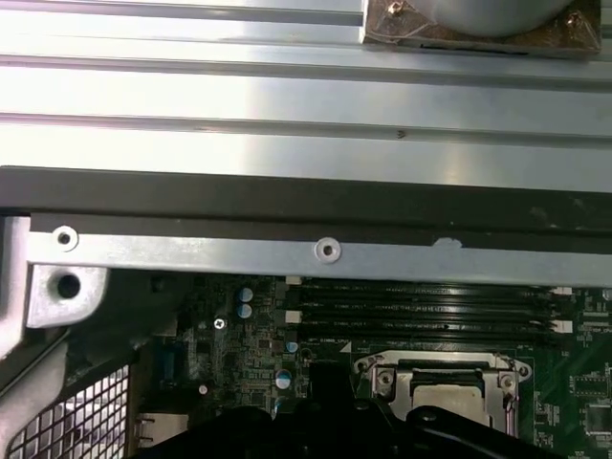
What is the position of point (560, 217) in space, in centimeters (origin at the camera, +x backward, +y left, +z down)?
(-7.2, -4.9, -0.3)

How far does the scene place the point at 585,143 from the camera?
25.5 cm

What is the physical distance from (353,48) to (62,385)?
0.251 metres

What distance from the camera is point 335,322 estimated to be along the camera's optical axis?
0.711ft

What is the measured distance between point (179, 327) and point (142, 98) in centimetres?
15.0

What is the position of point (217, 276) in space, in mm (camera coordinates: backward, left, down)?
(-219, 50, 25)

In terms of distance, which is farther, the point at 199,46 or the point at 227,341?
the point at 199,46

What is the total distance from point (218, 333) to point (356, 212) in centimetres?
16.8

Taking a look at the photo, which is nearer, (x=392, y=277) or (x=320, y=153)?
(x=392, y=277)

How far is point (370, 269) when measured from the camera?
0.072m

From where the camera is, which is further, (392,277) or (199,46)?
(199,46)

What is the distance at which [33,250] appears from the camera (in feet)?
0.237

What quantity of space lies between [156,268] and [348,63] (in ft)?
0.745

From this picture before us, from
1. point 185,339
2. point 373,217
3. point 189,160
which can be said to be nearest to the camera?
point 373,217

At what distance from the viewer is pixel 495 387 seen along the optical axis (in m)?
0.210

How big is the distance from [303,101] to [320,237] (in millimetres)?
201

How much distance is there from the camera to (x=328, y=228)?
0.073 m

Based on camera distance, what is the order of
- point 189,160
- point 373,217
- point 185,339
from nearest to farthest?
1. point 373,217
2. point 185,339
3. point 189,160

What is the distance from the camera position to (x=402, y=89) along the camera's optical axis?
0.255m

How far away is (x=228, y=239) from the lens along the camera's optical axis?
7.2 centimetres

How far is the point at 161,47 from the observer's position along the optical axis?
25.1 cm

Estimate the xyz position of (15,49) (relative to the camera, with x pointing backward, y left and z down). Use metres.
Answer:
(-0.245, 0.188, -0.121)

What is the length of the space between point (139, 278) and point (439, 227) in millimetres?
93
